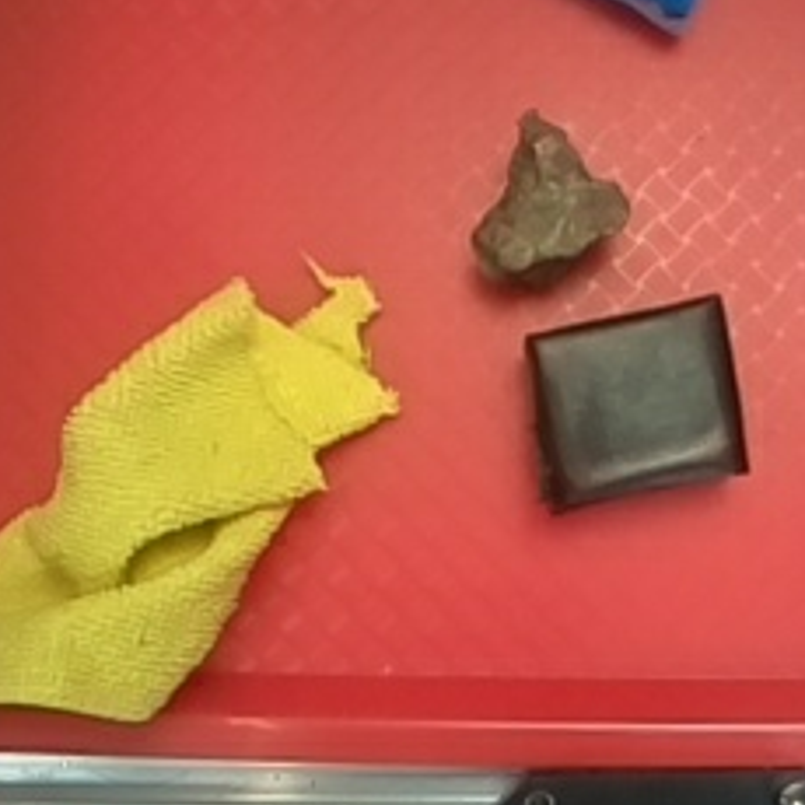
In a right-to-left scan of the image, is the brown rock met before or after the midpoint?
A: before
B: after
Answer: A
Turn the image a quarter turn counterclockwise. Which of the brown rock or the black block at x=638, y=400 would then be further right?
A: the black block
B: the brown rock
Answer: A
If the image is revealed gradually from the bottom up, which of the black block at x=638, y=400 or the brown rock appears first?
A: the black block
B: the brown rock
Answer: A
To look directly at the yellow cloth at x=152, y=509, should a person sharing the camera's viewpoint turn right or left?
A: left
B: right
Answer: A
